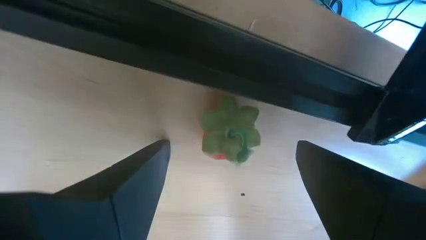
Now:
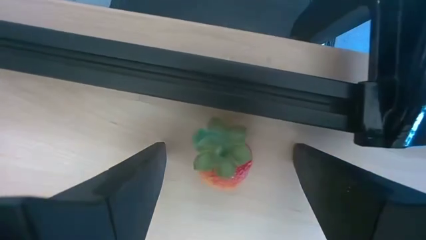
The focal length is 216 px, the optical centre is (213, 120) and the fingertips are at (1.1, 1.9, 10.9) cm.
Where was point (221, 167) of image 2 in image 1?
[231, 149]
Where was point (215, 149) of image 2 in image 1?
[225, 130]
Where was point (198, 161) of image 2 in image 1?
[206, 141]
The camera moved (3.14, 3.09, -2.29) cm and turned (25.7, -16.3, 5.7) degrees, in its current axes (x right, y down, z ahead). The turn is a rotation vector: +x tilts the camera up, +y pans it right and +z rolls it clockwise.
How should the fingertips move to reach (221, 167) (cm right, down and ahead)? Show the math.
Match in image 1: (231, 149)
Lens distortion: small
With the camera's turn undone = (231, 149) rotated by (-25.7, 16.3, -5.7) degrees = (317, 264)
Shift in y = 264 − 167 = 97 px
Pixels from centre = 264 − 120 = 144 px
Depth = (focal length × move down − pixels from centre × move ahead) / shift = (216 × 3.09 − 144 × (-2.29)) / 97 = (667.44 − (-329.76)) / 97 = 997.2 / 97 = 10.3 cm
Right of the camera = (x − centre x) × depth / focal length = (221 − 213) × 10.3 / 216 = 0.4 cm
Down from the camera = (y − centre y) × depth / focal length = (167 − 120) × 10.3 / 216 = 2.2 cm
From the fingertips = (right, down, depth) − fingertips = (0.4, 2.2, 10.3) − (1.1, 1.9, 10.9) = (-0.7, 0.3, -0.6) cm
If I closed now, would that point be between the fingertips? yes
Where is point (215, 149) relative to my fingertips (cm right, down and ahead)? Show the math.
Match in image 1: (225, 130)
Lens distortion: small
With the camera's turn undone = (225, 130) rotated by (-25.7, 16.3, -5.7) degrees = (304, 236)
Shift in x = 304 − 215 = 89 px
Pixels from centre = 304 − 213 = 91 px
Depth = (focal length × move right − pixels from centre × move ahead) / shift = (216 × 3.14 − 91 × (-2.29)) / 89 = (678.24 − (-208.39)) / 89 = 886.63 / 89 = 10.0 cm
Right of the camera = (x − centre x) × depth / focal length = (215 − 213) × 10.0 / 216 = 0.1 cm
Down from the camera = (y − centre y) × depth / focal length = (149 − 120) × 10.0 / 216 = 1.3 cm
From the fingertips = (right, down, depth) − fingertips = (0.1, 1.3, 10.0) − (1.1, 1.9, 10.9) = (-1.0, -0.6, -0.9) cm
If I closed now, would that point be between the fingertips? yes
